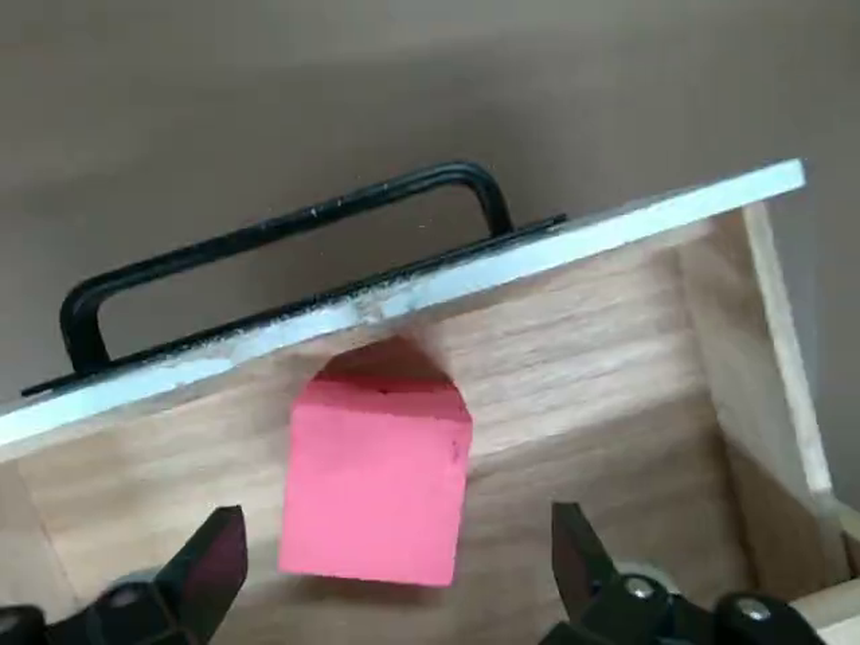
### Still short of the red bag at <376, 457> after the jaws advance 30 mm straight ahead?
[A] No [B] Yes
A

